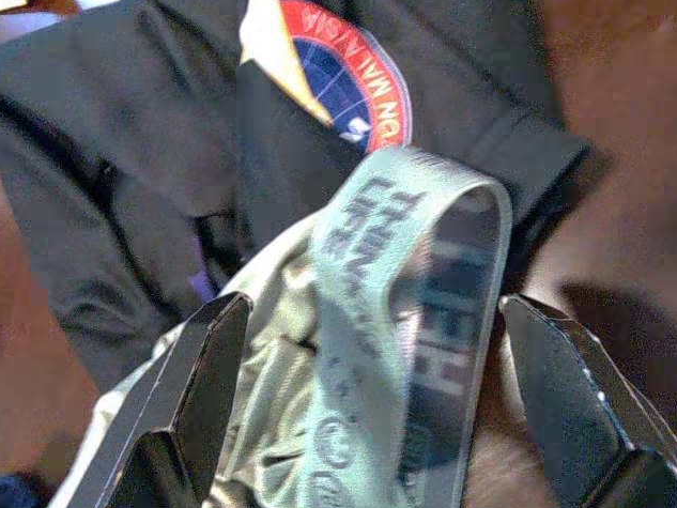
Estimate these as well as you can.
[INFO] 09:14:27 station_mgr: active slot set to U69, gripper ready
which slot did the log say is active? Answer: U69
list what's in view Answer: dark garment with a patch, pale cloth, lettered elastic band, two gripper fingers, brown surface
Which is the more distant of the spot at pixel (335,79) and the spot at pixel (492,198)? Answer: the spot at pixel (335,79)
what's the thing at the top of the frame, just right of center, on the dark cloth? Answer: a round red and blue patch
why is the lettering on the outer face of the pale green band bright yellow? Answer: It isn't yellow, the lettering there is dark.
